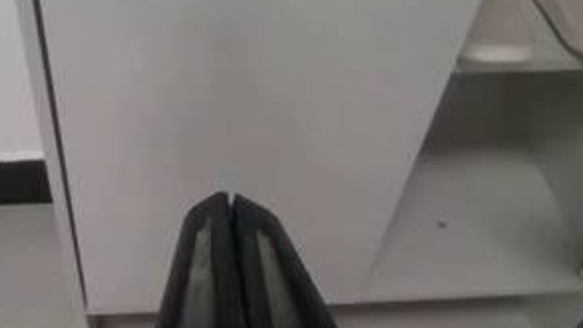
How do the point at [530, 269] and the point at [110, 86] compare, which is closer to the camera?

point at [110, 86]

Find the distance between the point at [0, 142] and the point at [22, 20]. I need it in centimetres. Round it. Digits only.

42

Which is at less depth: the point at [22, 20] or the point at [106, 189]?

point at [22, 20]

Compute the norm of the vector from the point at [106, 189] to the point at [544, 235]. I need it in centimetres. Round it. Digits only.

50

